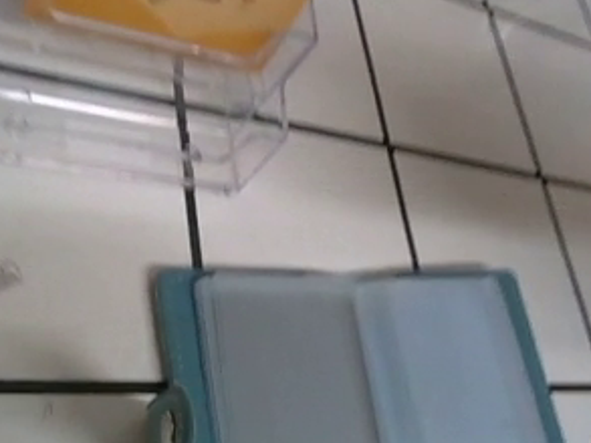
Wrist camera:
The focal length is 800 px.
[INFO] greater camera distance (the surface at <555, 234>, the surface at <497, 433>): surface at <555, 234>
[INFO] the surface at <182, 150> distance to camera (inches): 10.6
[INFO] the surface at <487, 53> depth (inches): 16.3
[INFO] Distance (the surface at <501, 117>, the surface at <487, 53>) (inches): 1.5
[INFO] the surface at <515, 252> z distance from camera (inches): 14.2
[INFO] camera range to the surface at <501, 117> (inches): 15.6
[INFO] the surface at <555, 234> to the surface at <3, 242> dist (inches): 10.3
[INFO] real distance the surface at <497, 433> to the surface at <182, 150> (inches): 5.8
